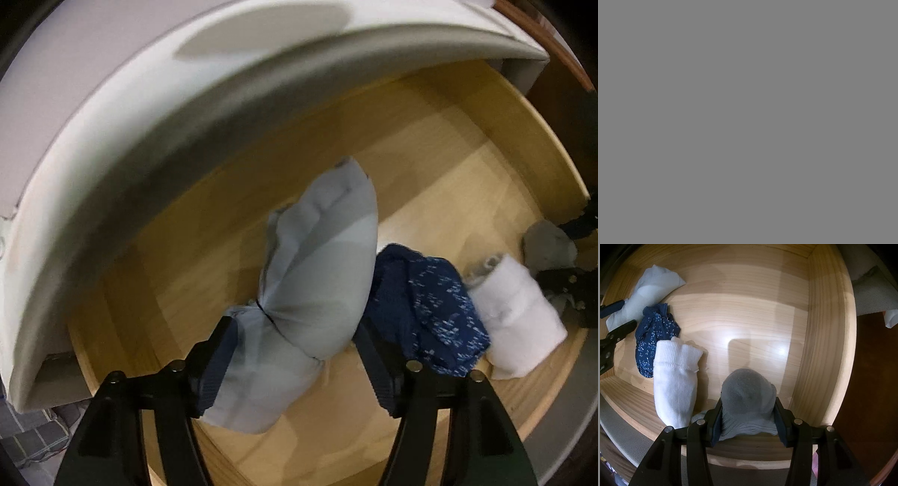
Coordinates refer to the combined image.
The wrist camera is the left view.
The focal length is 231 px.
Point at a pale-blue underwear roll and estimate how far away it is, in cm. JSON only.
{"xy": [317, 277], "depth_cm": 10.2}
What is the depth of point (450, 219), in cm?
14.9
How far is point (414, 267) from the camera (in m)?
0.120
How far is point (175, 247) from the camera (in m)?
0.171
